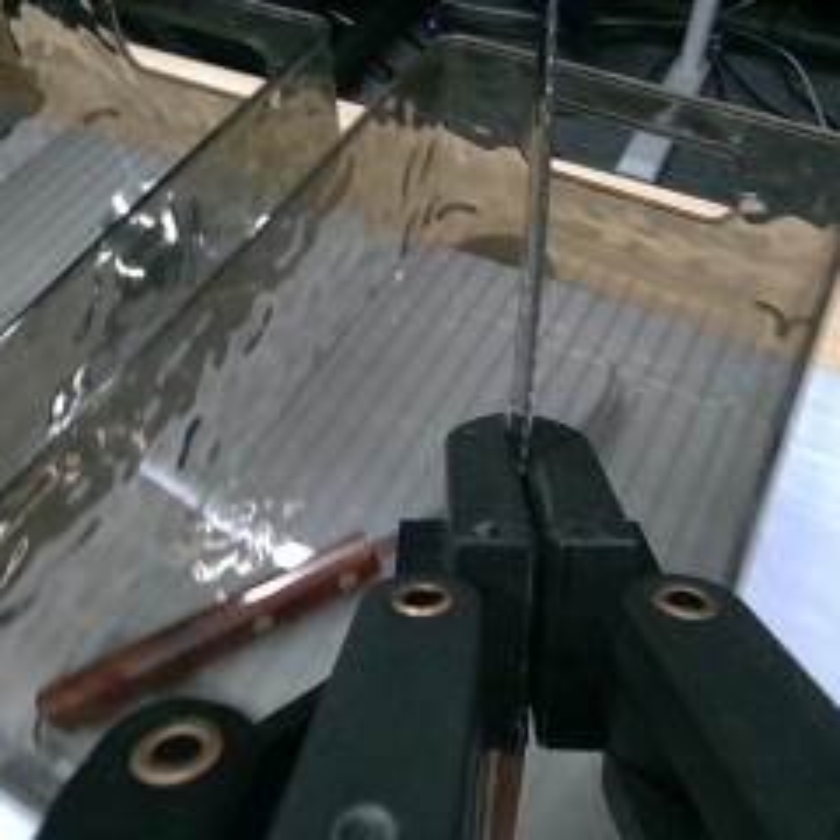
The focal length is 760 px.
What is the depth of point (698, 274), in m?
0.29
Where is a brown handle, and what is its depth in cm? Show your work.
Location: (218, 631)
Endpoints: (39, 717), (376, 555)
Span in pixels = sqrt((376 - 39)^2 + (717 - 555)^2) = 374 px
Real span: about 9.9 cm
Distance from the camera = focal length * real span / span in pixels = 760 * 9.9 / 374 = 20.1 cm
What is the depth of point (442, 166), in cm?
30.9
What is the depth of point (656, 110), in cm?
25.4
